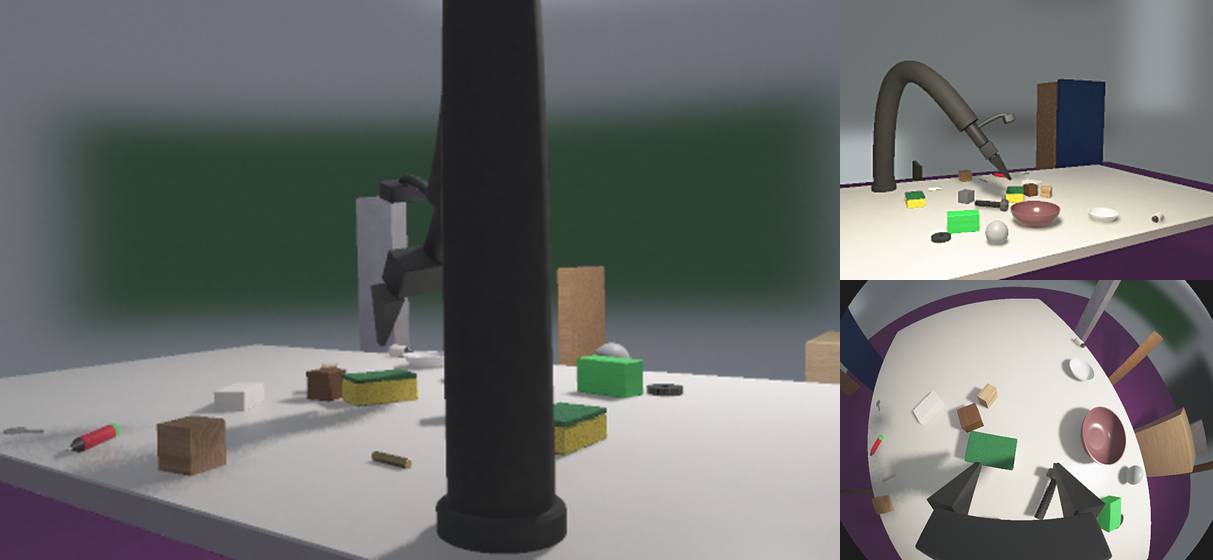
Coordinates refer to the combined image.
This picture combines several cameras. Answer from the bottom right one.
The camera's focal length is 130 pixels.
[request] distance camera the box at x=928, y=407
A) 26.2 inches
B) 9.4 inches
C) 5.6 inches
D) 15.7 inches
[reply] B
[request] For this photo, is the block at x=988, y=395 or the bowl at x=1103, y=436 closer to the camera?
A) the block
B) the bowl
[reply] A
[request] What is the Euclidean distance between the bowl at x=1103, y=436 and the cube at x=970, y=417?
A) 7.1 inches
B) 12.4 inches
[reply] B
